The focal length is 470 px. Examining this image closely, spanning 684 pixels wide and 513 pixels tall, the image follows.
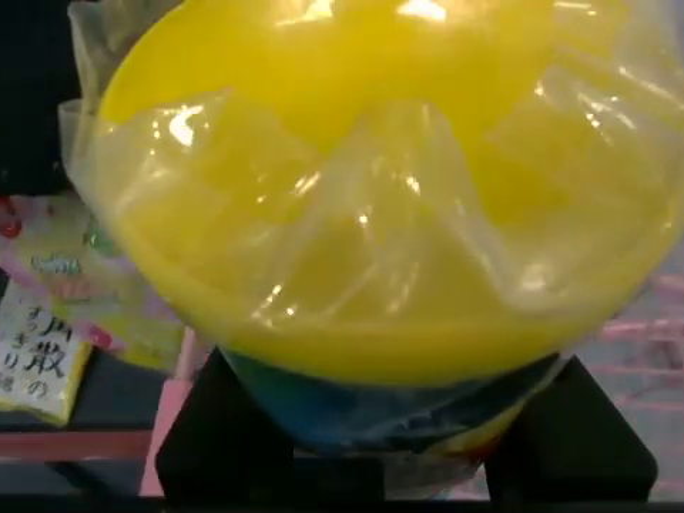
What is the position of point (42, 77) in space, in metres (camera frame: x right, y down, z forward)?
(-0.291, -0.174, 0.452)

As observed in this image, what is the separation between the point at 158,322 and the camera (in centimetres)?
38.5

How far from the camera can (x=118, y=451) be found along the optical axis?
0.471 metres

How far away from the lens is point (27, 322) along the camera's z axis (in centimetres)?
49.4

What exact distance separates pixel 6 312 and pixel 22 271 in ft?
0.563

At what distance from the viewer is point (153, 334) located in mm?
400

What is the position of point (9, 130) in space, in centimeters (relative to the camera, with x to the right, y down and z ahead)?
(-36.8, -13.9, 51.5)

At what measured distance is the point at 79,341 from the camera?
1.571 feet

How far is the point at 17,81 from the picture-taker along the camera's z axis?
18.01 inches

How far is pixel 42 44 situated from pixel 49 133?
0.120 m

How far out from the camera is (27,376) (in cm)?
47.1

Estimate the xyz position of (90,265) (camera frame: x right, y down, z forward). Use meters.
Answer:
(-0.186, 0.007, 0.345)

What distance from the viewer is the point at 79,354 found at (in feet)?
1.562

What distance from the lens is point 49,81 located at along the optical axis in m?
0.455

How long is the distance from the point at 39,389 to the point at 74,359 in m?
0.043

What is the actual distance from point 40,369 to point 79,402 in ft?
0.174

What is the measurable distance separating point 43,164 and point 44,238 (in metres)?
0.264
